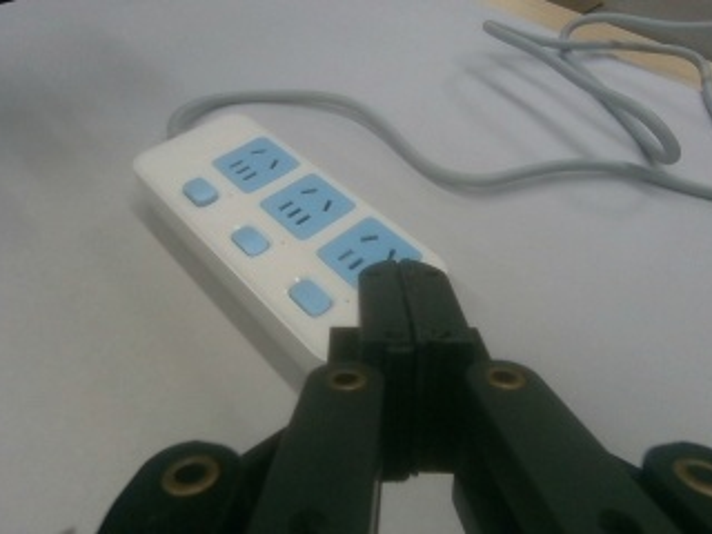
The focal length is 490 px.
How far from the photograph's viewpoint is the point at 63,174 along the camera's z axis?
0.287 meters

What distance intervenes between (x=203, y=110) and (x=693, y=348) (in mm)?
316

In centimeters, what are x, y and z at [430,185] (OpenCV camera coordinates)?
(4.4, -4.8, 28.4)

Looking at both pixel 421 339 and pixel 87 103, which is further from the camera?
pixel 87 103

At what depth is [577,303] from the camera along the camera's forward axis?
23.2 centimetres

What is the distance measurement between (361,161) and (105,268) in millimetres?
155

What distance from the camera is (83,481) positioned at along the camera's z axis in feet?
0.586

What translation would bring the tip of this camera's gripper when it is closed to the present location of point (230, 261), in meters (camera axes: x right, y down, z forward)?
(-0.063, -0.009, 0.098)

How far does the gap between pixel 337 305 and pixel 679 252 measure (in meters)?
0.188

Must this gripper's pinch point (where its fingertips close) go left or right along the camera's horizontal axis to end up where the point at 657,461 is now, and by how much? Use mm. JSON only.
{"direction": "right", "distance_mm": 28}

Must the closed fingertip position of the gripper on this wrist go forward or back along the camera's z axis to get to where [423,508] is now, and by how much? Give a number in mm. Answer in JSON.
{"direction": "forward", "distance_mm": 63}

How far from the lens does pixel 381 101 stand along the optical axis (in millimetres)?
339

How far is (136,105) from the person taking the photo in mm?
334

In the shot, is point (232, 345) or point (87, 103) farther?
point (87, 103)

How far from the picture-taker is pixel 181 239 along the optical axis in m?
0.245

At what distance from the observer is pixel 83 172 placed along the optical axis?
0.290 m

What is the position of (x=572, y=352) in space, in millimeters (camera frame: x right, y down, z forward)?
(97, 38, 216)

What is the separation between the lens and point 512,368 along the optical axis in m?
0.075

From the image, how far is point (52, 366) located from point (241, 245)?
97mm

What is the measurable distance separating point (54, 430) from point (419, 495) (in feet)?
0.476

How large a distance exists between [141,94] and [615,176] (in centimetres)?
32.1

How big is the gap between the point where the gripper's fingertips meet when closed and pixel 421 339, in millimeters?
32

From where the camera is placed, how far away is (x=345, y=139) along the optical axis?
1.023 feet

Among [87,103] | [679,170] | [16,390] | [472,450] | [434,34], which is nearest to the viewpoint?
[472,450]

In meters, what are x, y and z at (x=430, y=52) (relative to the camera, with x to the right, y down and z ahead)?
(0.059, -0.171, 0.385)

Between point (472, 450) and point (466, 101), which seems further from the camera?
point (466, 101)

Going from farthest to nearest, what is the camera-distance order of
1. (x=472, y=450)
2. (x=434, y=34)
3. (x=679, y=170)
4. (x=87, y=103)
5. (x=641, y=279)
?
(x=434, y=34)
(x=87, y=103)
(x=679, y=170)
(x=641, y=279)
(x=472, y=450)
